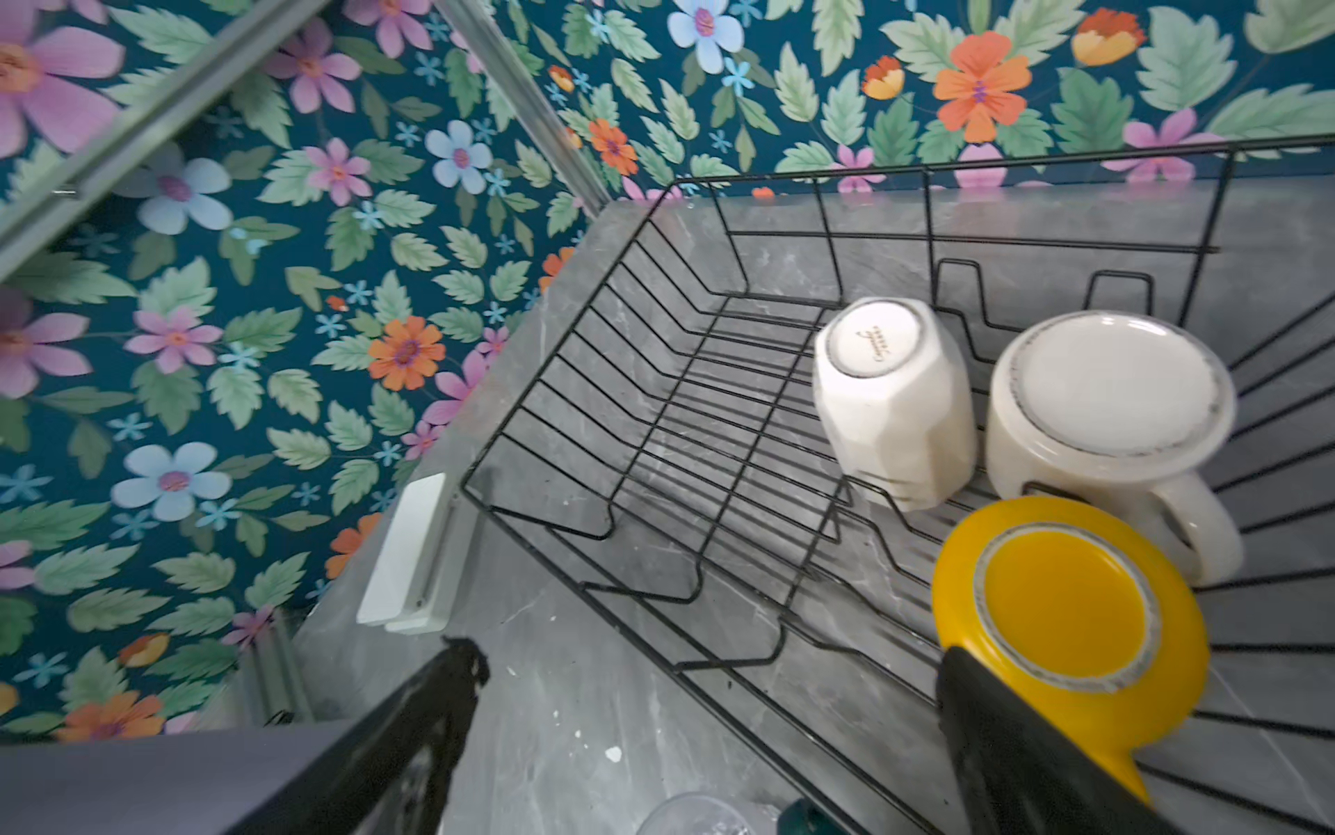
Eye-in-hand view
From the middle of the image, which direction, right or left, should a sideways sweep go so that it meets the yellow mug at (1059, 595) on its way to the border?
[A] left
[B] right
B
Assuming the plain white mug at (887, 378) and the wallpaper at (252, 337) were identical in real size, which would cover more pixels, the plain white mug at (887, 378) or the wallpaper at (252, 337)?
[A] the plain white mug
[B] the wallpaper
A
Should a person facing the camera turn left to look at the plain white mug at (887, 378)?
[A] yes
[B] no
A
